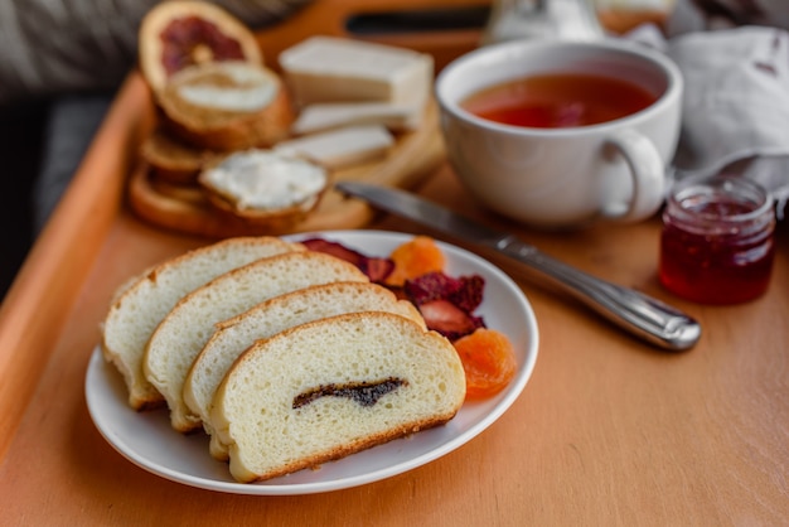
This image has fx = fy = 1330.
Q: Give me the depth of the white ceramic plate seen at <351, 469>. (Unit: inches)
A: roughly 21.1 in
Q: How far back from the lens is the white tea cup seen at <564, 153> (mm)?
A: roughly 648 mm
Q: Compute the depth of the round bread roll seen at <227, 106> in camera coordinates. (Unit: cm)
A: roughly 79.6 cm
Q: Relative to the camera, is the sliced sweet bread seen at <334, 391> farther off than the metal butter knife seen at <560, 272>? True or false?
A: false
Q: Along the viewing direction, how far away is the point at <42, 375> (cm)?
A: roughly 62.2 cm
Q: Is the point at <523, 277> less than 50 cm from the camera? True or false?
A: false
